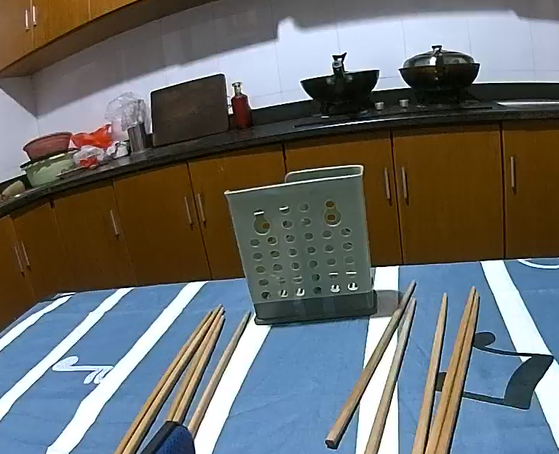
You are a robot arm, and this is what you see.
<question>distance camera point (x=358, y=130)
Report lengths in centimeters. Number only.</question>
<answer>150.2</answer>
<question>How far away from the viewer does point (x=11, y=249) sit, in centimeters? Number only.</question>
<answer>164.4</answer>
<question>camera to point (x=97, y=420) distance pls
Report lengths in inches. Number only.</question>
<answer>13.7</answer>
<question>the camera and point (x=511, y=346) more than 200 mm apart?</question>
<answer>yes</answer>
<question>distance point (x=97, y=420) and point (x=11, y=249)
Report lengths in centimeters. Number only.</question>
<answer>162.2</answer>
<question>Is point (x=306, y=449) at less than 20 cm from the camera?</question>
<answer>no</answer>
